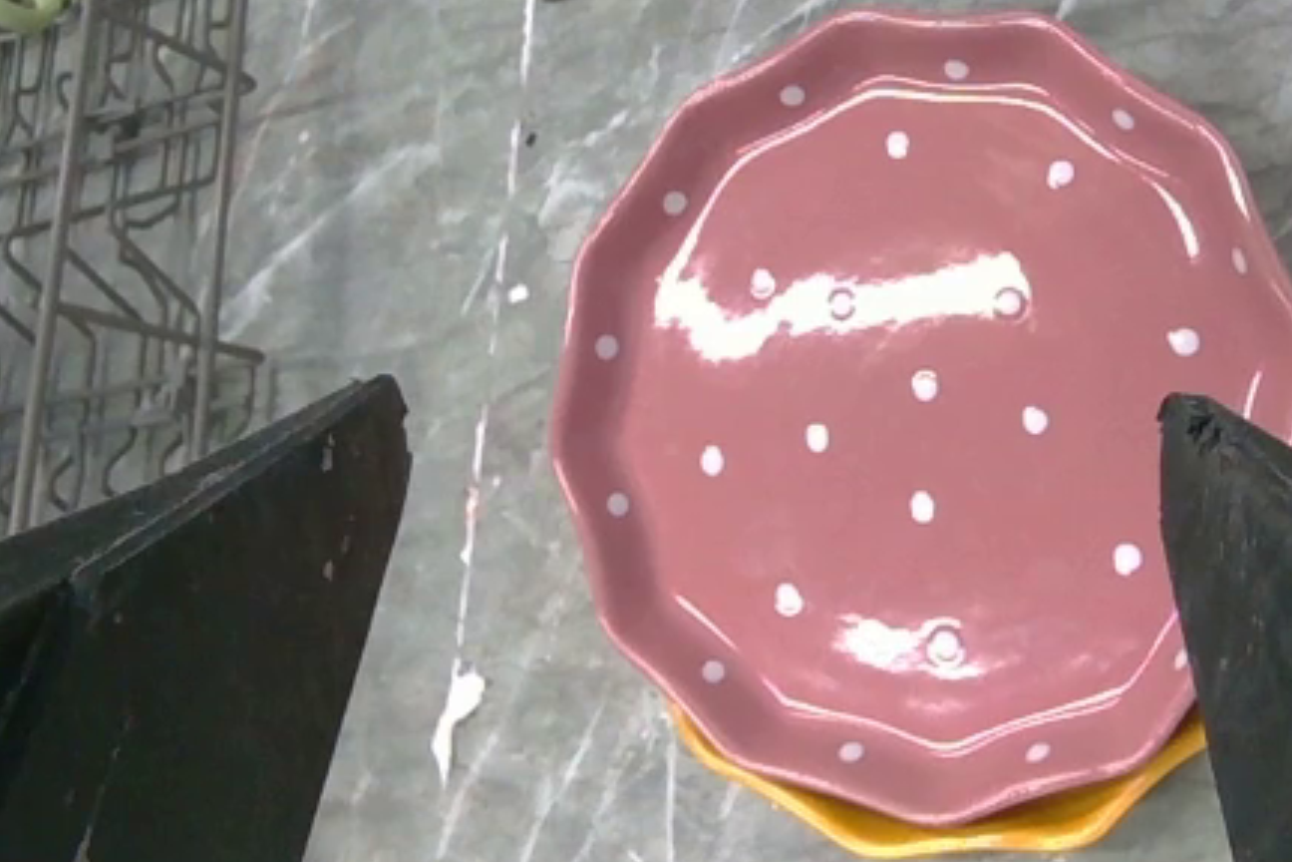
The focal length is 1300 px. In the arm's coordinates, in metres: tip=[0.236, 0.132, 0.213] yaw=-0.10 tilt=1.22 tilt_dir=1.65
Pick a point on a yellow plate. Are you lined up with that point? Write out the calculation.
Yellow plate: at (1048, 827)
Spot straight below the gripper: (1159, 555)
Offset right in the picture ≈ -0.024 m
Offset up in the picture ≈ -0.062 m
Picture right, in the arm's axes = (cos(yaw), sin(yaw)) = (cos(-0.10), sin(-0.10)) = (0.995, -0.100)
Picture up, in the arm's axes = (-sin(yaw), cos(yaw)) = (0.100, 0.995)
Move = offset right × picture right + offset up × picture up = -0.024 × (0.995, -0.100) + (-0.062) × (0.100, 0.995) = (-0.030, -0.059) m
Goal = tip + move = (0.236, 0.132) + (-0.030, -0.059) = (0.206, 0.073) m
Length of the move = √((-0.030)² + (-0.059)²) = 0.066 m
Lined up (within 0.02 m)? 0.066 ≥ 0.02, so no
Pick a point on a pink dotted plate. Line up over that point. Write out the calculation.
Pink dotted plate: at (925, 258)
Spot straight below the gripper: (1159, 555)
Offset right in the picture ≈ -0.046 m
Offset up in the picture ≈ 0.073 m
Picture right, in the arm's axes = (cos(yaw), sin(yaw)) = (cos(-0.10), sin(-0.10)) = (0.995, -0.100)
Picture up, in the arm's axes = (-sin(yaw), cos(yaw)) = (0.100, 0.995)
Move = offset right × picture right + offset up × picture up = -0.046 × (0.995, -0.100) + 0.073 × (0.100, 0.995) = (-0.038, 0.077) m
Goal = tip + move = (0.236, 0.132) + (-0.038, 0.077) = (0.198, 0.209) m
Length of the move = √((-0.038)² + 0.077²) = 0.086 m
Already lined up (within 0.02 m)? 0.086 ≥ 0.02, so no
